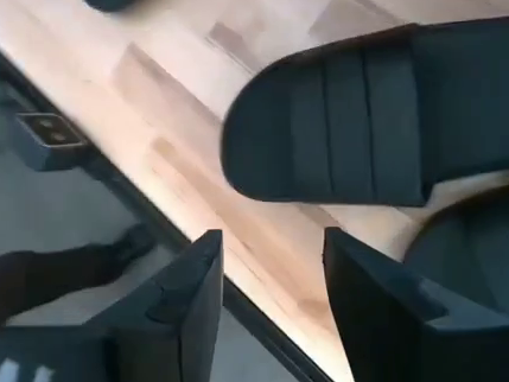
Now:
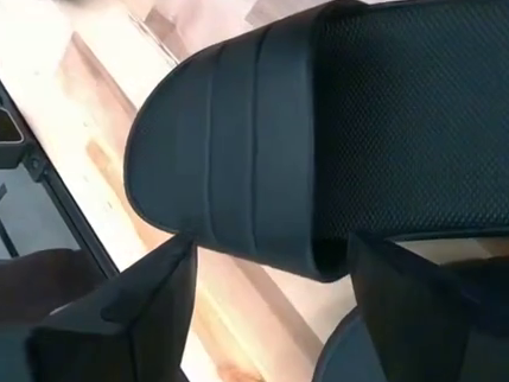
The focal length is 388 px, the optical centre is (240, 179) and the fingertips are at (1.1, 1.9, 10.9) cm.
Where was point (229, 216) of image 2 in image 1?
[350, 176]
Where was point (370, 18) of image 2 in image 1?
[439, 36]
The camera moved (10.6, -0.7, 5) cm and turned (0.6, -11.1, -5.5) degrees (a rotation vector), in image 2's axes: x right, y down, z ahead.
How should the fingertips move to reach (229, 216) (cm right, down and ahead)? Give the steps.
Same point in image 1: (350, 176)
Lens distortion: small
Without the rotation = (350, 176) rotated by (-0.6, 11.1, 5.5) degrees = (437, 195)
Shift in x = 437 - 229 = 208 px
Pixels from centre = 437 - 240 = 197 px
Depth = (focal length * move right - pixels from centre * move ahead) / shift = (388 * 10.6 - 197 * 5) / 208 = (4112.8 - 985) / 208 = 3127.8 / 208 = 15.0 cm
Right of the camera = (x - centre x) * depth / focal length = (229 - 240) * 15.0 / 388 = -0.4 cm
Down from the camera = (y - centre y) * depth / focal length = (216 - 179) * 15.0 / 388 = 1.4 cm
From the fingertips = (right, down, depth) - fingertips = (-0.4, 1.4, 15.0) - (1.1, 1.9, 10.9) = (-1.5, -0.5, 4.1) cm
Between the fingers? no
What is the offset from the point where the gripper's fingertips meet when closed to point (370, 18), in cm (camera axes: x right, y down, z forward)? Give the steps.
Same point in image 1: (439, 36)
Lens distortion: small
Without the rotation = (439, 36) rotated by (-0.6, 11.1, 5.5) degrees = (560, 48)
Shift in x = 560 - 370 = 190 px
Pixels from centre = 560 - 240 = 320 px
Depth = (focal length * move right - pixels from centre * move ahead) / shift = (388 * 10.6 - 320 * 5) / 190 = (4112.8 - 1600) / 190 = 2512.8 / 190 = 13.2 cm
Right of the camera = (x - centre x) * depth / focal length = (370 - 240) * 13.2 / 388 = 4.4 cm
Down from the camera = (y - centre y) * depth / focal length = (18 - 179) * 13.2 / 388 = -5.5 cm
From the fingertips = (right, down, depth) - fingertips = (4.4, -5.5, 13.2) - (1.1, 1.9, 10.9) = (3.3, -7.4, 2.3) cm
Between the fingers? no
